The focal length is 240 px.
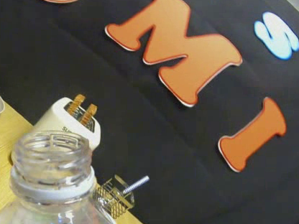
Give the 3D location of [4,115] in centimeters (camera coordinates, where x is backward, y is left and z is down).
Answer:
(-59.1, 41.0, -0.6)

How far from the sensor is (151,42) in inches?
26.32

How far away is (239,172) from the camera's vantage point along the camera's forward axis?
75.3cm

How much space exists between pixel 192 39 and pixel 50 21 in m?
0.421

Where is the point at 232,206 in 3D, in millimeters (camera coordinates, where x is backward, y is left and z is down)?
(-765, -331, 351)

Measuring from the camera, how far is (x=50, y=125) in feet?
1.250

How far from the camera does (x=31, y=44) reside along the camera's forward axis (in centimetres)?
63.6

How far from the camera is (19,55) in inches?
24.98

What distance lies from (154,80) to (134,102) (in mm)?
95

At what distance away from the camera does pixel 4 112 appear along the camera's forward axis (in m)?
0.603

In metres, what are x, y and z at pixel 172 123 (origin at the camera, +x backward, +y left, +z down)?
(-0.697, -0.067, 0.034)

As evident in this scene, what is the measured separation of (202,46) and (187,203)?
565mm

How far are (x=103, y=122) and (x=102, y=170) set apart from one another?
170mm

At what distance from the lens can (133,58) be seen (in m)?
0.668

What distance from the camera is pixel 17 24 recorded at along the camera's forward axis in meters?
0.627

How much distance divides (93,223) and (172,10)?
0.732 m

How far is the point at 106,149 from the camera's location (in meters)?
0.682

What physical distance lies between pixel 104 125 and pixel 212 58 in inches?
16.27
